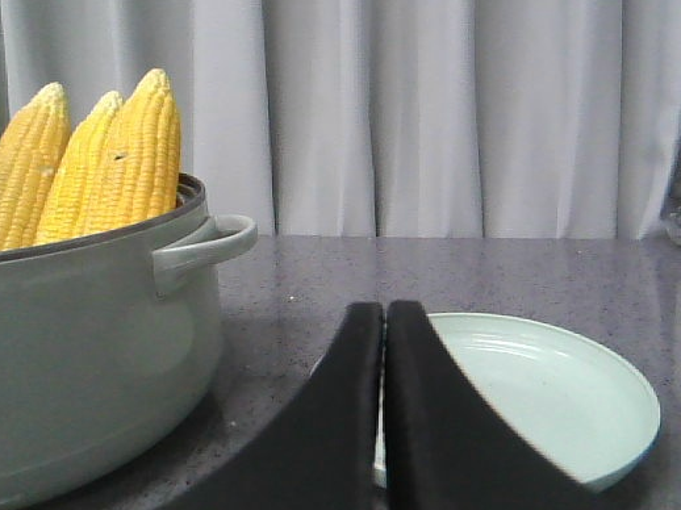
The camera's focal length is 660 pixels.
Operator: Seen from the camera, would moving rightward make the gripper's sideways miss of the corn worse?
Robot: yes
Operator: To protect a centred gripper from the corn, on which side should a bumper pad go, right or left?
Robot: left
